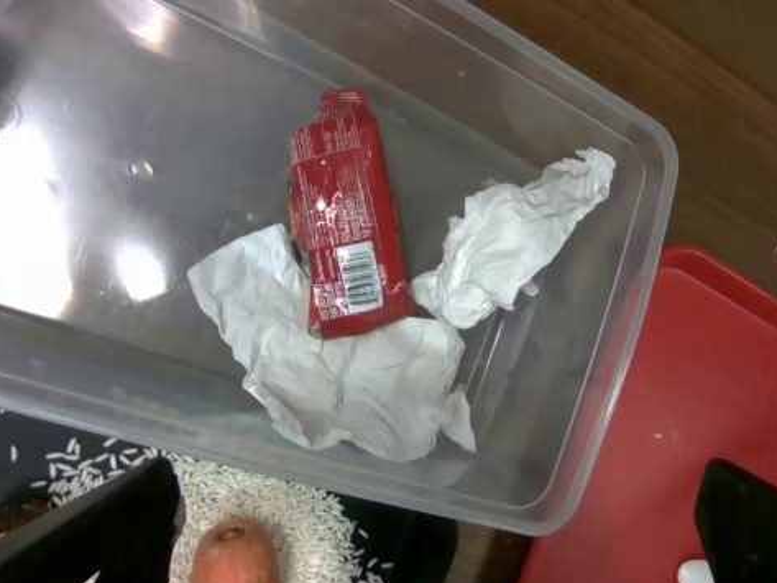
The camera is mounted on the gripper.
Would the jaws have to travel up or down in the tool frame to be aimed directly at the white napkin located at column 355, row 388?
Down.
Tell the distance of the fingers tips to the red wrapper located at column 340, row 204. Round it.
0.18 m.
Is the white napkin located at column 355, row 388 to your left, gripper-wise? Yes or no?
Yes.
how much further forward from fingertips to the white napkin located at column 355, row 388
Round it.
0.14 m.
